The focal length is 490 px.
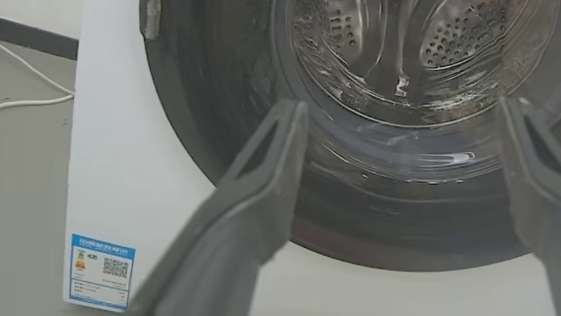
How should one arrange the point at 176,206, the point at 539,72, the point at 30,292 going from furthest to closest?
the point at 30,292
the point at 176,206
the point at 539,72

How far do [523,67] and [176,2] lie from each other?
1.103ft

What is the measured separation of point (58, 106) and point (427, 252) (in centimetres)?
81.6

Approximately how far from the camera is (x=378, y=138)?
534 mm

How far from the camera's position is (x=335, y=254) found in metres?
0.542

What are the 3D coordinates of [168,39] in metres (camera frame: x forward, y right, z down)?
(0.430, -0.092, -0.099)

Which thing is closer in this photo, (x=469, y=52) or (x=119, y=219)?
(x=469, y=52)

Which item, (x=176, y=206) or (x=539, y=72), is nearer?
(x=539, y=72)

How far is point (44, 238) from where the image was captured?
81.0 cm

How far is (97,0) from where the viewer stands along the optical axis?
1.487ft

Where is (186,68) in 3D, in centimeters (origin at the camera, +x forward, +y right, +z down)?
(44.6, -8.0, -7.8)

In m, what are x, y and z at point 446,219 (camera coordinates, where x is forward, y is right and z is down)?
(0.502, 0.170, 0.067)

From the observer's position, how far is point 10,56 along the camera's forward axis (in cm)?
116.7

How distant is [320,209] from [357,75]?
0.472 feet

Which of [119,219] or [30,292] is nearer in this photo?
[119,219]

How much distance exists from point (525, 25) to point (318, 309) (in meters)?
0.424

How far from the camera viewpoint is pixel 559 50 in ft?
1.415

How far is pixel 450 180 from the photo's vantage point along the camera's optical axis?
50.8cm

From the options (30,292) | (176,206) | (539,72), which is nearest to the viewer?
(539,72)

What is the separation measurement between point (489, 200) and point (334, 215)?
0.162 meters

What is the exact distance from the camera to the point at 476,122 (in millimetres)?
507

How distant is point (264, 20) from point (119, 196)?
25.6 cm

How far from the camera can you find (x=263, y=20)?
1.463 feet
